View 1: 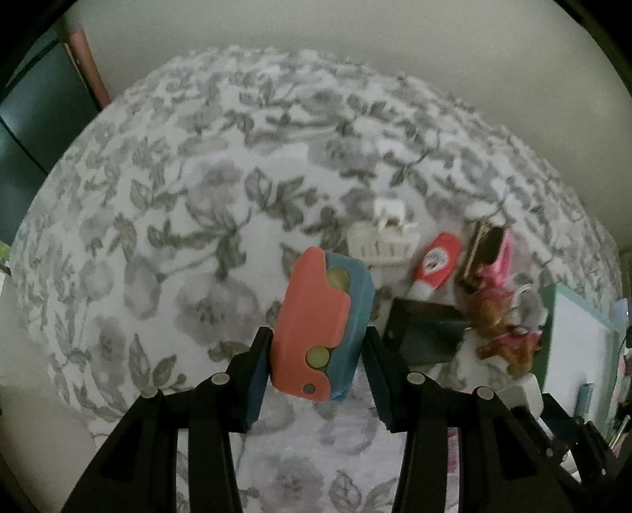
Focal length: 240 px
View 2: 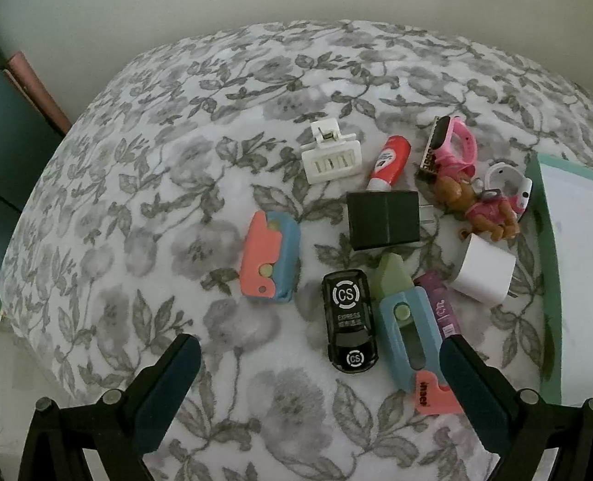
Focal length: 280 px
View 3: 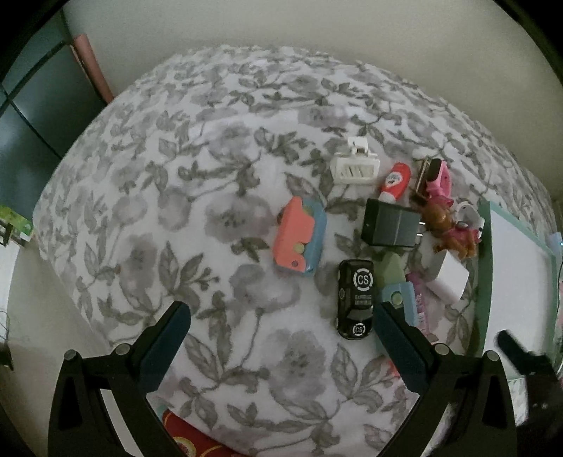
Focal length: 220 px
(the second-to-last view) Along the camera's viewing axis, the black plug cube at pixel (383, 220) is 0.194 m out.
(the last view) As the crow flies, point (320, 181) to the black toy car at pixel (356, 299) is 0.136 m.
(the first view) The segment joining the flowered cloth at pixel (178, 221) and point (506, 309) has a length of 0.299 m.
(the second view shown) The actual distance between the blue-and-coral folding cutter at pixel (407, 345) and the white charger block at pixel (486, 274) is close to 0.076 m.
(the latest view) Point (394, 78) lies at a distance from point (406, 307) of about 0.472 m.
